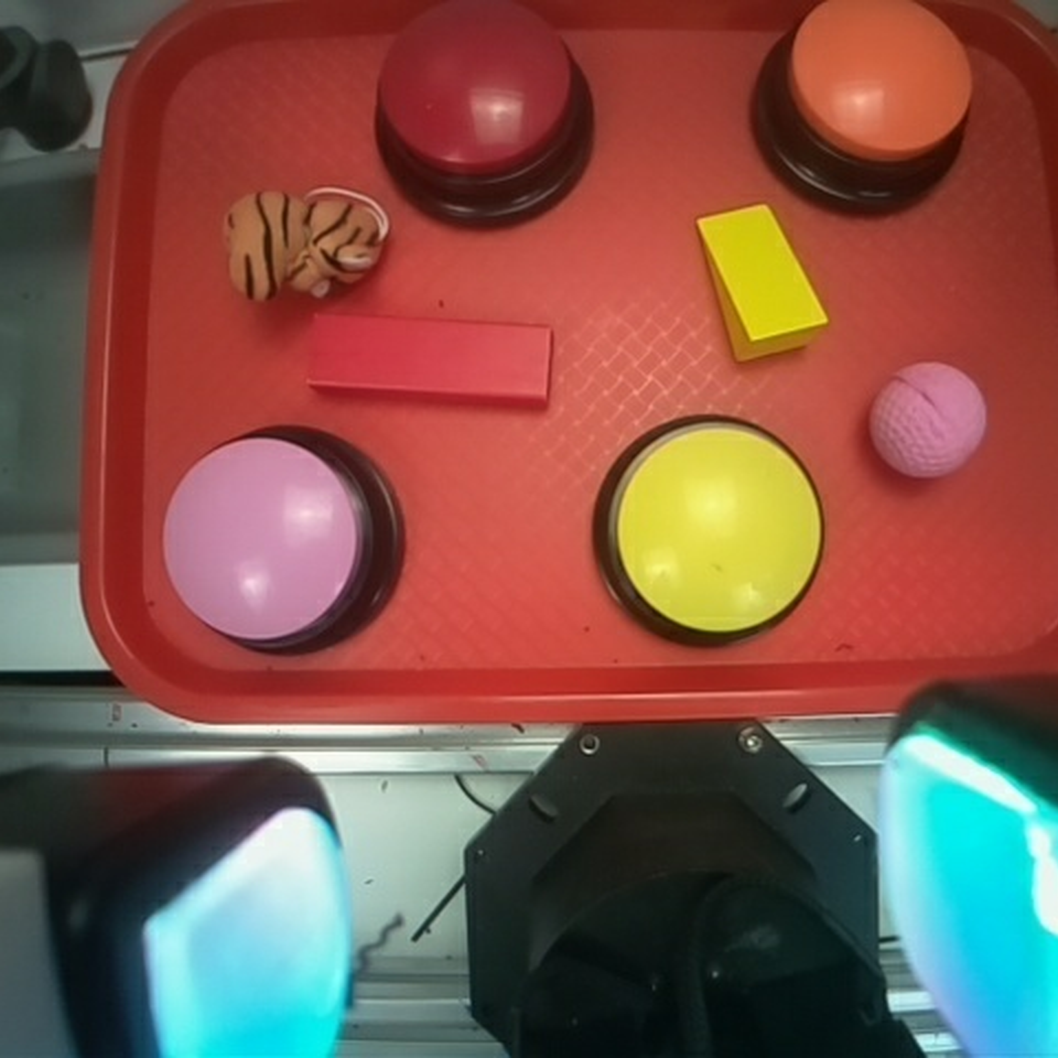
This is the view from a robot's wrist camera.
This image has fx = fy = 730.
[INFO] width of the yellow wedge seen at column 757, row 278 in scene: 3.3 cm
